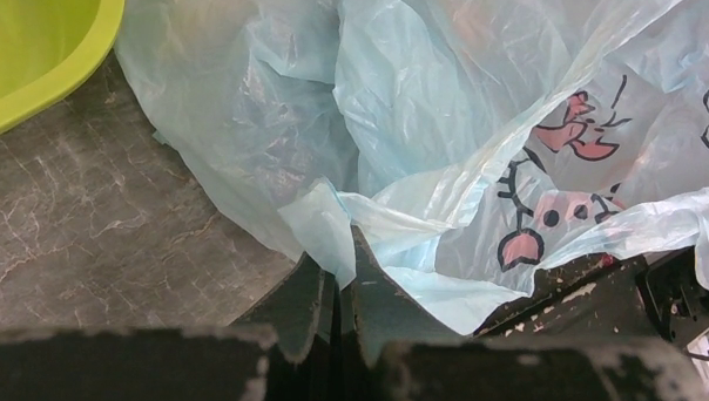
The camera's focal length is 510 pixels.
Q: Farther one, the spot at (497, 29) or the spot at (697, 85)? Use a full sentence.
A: Seen from the camera, of the spot at (497, 29) and the spot at (697, 85) the further one is the spot at (697, 85).
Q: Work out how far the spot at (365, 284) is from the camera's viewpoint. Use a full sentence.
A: The camera is separated from the spot at (365, 284) by 9.8 cm.
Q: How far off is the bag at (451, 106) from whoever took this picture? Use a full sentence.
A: The camera depth at the bag at (451, 106) is 18.4 cm.
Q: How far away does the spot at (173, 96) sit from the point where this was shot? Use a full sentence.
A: The range from the camera to the spot at (173, 96) is 20.3 cm.
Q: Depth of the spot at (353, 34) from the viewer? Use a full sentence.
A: Seen from the camera, the spot at (353, 34) lies at a depth of 18.2 cm.
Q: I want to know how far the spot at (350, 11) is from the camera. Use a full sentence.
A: The spot at (350, 11) sits 18.2 cm from the camera.
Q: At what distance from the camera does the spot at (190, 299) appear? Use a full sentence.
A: Measured from the camera, the spot at (190, 299) is 25.4 cm away.
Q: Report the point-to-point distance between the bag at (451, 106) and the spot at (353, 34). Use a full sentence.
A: The distance separating the bag at (451, 106) and the spot at (353, 34) is roughly 4.4 cm.
